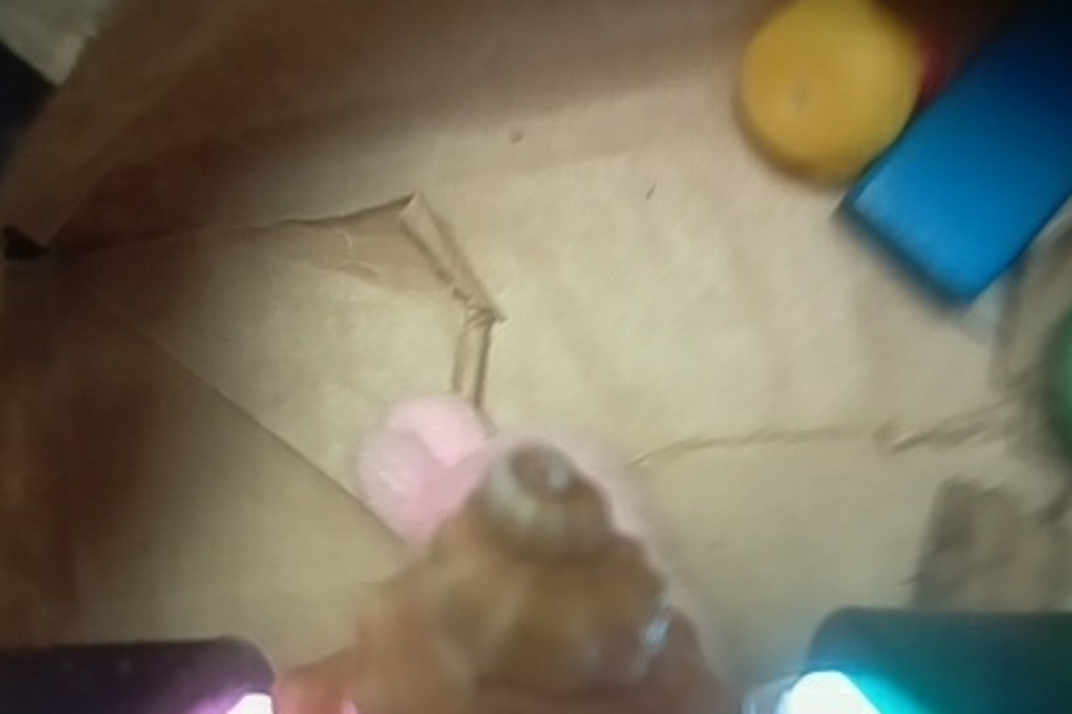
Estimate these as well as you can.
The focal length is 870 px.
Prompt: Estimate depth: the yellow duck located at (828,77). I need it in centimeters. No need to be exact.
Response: I'd say 16 cm.

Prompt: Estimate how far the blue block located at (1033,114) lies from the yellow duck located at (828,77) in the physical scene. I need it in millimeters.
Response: Approximately 39 mm.

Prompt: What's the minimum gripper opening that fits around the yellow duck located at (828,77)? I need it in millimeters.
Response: I'd estimate 34 mm.

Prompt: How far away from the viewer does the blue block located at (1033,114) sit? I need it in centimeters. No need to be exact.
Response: The depth is 16 cm.

